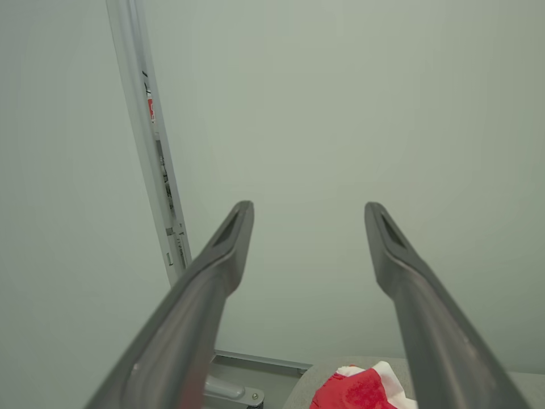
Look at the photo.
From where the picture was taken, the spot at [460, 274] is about 22.3 inches away.
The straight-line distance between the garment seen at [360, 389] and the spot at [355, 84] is 20.3 inches.
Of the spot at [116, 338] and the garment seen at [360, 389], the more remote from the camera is the spot at [116, 338].
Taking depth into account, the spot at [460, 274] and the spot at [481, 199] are 6.8 inches apart.
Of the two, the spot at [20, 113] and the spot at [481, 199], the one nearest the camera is the spot at [481, 199].
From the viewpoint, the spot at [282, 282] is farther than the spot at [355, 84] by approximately 7.7 inches.
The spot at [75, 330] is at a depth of 28.4 inches.
